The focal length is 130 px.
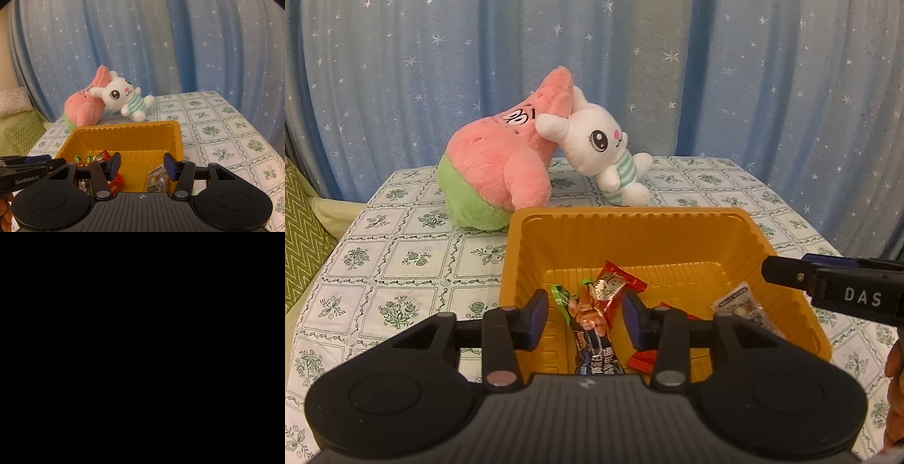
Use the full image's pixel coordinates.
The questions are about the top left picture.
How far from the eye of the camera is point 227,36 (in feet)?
1.37

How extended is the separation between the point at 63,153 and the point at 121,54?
21.44 inches

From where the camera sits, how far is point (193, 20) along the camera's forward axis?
42.2 cm

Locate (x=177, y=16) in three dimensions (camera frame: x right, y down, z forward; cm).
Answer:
(15.8, -47.8, 44.2)

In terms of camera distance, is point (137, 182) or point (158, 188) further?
point (137, 182)

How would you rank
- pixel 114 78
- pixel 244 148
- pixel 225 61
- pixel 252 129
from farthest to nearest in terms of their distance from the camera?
pixel 225 61
pixel 114 78
pixel 252 129
pixel 244 148

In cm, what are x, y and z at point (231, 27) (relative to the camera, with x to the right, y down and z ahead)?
(41.3, -44.6, 39.0)

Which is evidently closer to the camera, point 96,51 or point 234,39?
point 234,39

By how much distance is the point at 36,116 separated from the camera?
0.95 metres

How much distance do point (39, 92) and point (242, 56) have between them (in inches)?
61.45

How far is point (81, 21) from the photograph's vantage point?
55.0 cm

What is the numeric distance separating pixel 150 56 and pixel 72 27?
1.737 ft

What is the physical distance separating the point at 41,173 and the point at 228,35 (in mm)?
760

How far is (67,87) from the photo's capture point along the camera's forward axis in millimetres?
837

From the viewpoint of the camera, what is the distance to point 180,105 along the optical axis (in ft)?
1.56

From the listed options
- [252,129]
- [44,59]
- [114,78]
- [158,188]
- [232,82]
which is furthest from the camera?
[44,59]

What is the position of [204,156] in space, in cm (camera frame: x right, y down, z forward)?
(13.5, 7.3, 26.4)

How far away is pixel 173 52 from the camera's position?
47.1cm

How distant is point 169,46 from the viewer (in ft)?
1.50

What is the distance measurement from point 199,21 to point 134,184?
641 millimetres

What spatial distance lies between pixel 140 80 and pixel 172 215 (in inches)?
26.78

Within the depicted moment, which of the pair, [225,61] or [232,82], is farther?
[232,82]

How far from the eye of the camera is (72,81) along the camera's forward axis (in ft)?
2.55
